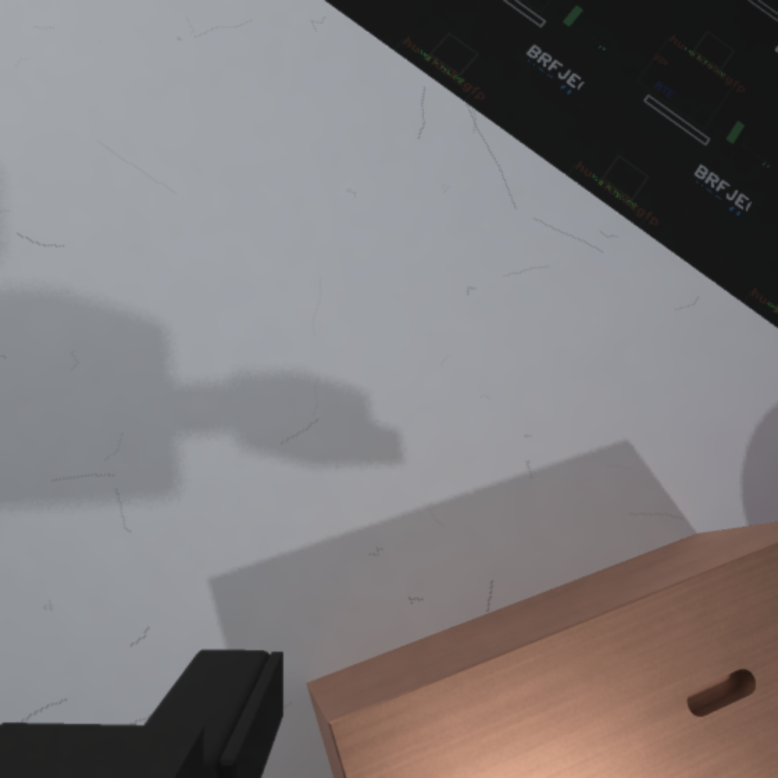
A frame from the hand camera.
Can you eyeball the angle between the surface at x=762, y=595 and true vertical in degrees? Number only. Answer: 90
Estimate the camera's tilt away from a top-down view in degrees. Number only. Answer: 19
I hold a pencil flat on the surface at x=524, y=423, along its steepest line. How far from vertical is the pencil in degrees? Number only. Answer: 90
